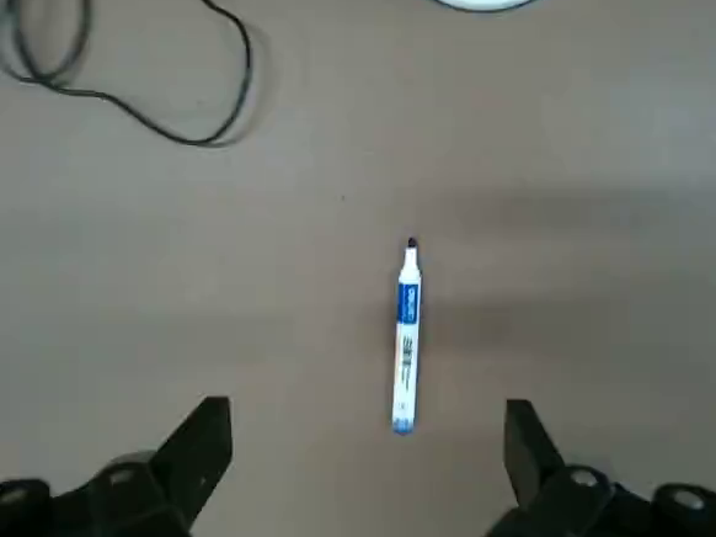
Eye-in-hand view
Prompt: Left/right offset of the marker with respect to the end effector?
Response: 13 millimetres to the right

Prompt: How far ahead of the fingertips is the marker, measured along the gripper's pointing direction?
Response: 168 millimetres

